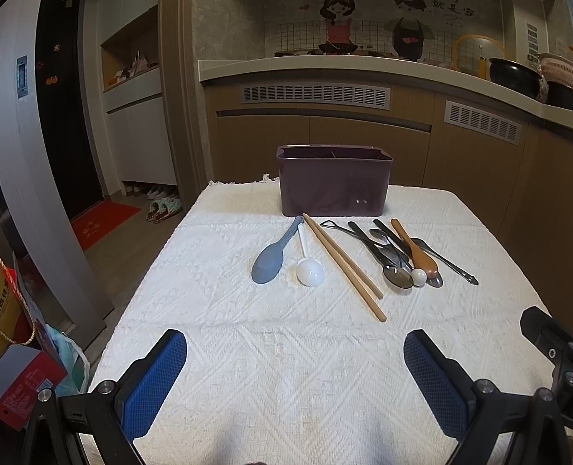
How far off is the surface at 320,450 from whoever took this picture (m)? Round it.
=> 0.14 m from the camera.
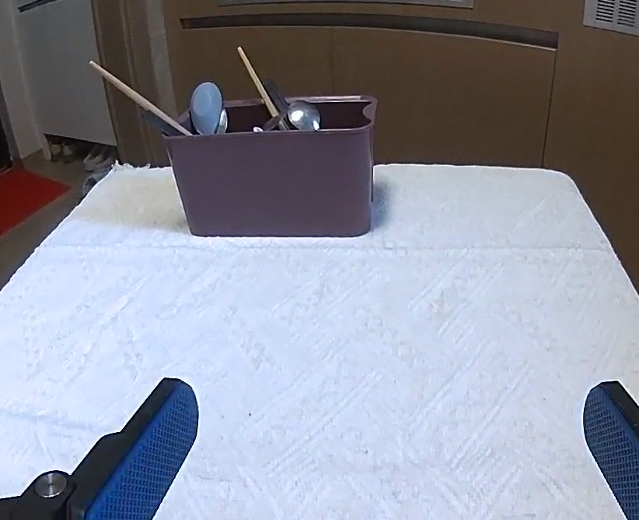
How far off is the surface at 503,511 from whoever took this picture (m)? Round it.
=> 0.21 m from the camera.
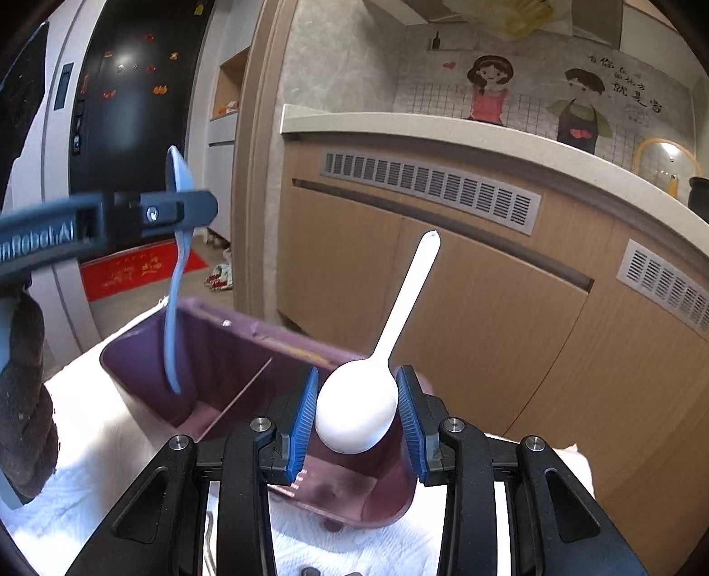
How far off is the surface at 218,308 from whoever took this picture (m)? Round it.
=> 0.18 m from the camera.
